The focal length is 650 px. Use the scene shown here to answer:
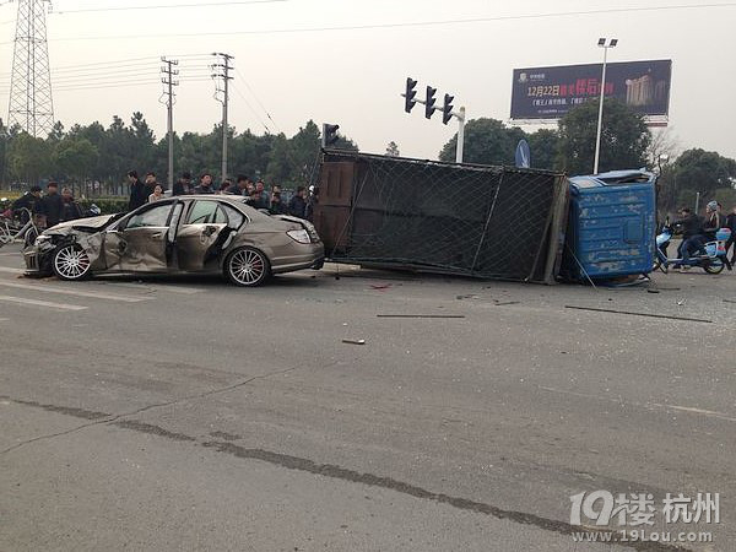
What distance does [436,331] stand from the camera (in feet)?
25.5

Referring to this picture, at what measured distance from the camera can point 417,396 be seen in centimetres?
530

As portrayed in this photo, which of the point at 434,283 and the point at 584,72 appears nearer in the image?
the point at 434,283

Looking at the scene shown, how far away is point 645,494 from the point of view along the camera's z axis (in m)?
3.67

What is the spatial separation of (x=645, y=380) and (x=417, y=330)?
2.75m

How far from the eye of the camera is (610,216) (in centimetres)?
1184

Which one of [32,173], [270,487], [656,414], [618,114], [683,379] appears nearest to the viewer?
[270,487]

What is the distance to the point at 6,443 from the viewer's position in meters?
4.22

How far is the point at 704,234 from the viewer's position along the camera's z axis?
15.5 m

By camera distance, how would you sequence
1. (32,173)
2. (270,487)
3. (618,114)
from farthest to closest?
(32,173) → (618,114) → (270,487)

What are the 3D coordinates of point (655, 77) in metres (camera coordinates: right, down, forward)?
(27.15, -18.70, 61.41)

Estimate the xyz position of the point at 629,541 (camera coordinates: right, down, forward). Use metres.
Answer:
(1.29, 1.31, 3.21)

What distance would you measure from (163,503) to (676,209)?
6674 centimetres

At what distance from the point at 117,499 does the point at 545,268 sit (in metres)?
9.95

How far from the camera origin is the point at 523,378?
5.87 metres

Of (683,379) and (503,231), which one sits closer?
(683,379)

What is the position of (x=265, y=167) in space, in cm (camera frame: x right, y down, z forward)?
(-1221, -1294, 7756)

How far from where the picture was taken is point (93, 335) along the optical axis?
7258 mm

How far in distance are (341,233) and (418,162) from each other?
201cm

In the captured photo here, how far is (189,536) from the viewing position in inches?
124

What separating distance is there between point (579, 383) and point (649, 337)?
2421 mm

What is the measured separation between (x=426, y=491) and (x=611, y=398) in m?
2.41

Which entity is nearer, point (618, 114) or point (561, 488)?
point (561, 488)
